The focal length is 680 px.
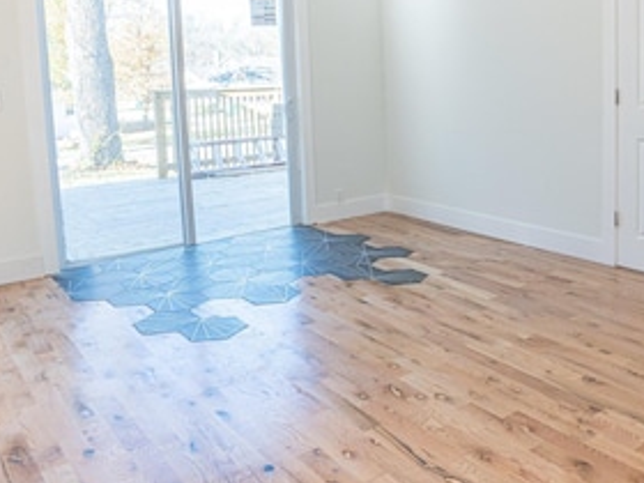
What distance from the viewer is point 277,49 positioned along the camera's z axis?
5.59 m

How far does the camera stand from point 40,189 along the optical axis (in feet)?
15.7

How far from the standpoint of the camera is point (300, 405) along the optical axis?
2.88 m

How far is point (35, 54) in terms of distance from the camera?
4551mm

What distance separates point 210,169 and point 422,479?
12.2ft

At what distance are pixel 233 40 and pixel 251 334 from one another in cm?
271

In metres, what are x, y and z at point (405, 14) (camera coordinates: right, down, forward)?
(0.72, -1.93, 5.58)

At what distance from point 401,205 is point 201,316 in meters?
2.64

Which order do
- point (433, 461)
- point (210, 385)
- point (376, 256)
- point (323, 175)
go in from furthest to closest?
point (323, 175), point (376, 256), point (210, 385), point (433, 461)

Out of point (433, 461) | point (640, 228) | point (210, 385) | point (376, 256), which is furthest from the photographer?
point (376, 256)

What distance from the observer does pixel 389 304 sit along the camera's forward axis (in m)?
3.91

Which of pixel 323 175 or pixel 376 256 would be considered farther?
pixel 323 175

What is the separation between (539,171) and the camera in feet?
15.2

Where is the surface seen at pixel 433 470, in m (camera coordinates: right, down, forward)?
(0.39, 0.74, 2.36)

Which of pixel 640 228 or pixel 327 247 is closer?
pixel 640 228

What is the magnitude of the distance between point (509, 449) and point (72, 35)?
13.0 feet

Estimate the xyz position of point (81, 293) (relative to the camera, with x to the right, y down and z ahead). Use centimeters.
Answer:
(-141, 28, 451)

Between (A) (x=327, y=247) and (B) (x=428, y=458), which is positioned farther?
(A) (x=327, y=247)

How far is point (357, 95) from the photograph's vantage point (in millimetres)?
5890

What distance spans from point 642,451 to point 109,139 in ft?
13.4

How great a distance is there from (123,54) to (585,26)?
3240 mm

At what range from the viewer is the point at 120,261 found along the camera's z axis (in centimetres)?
514

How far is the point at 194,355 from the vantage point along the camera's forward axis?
3.46 meters
